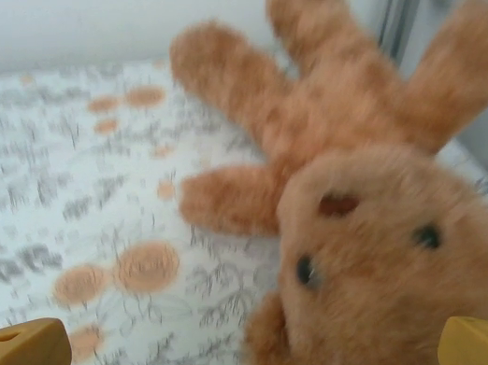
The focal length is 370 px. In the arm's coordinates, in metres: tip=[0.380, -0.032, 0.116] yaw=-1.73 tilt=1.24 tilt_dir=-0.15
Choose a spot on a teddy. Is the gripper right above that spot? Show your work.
Teddy: at (372, 260)
Spot straight below the gripper: below the image
Gap right in the image: about 0.042 m
Gap up in the image: about 0.039 m
Image right, in the arm's axes = (cos(yaw), sin(yaw)) = (cos(-1.73), sin(-1.73)) = (-0.159, -0.987)
Image up, in the arm's axes = (-sin(yaw), cos(yaw)) = (0.987, -0.159)
Move = gap right * image right + gap up * image up = 0.042 * (-0.159, -0.987) + 0.039 * (0.987, -0.159) = (0.032, -0.048) m
New position = tip + move = (0.380, -0.032) + (0.032, -0.048) = (0.412, -0.080) m
Length of the move = sqrt(0.032^2 + (-0.048)^2) = 0.058 m
Lined up (within 0.02 m)? 0.058 >= 0.02, so no
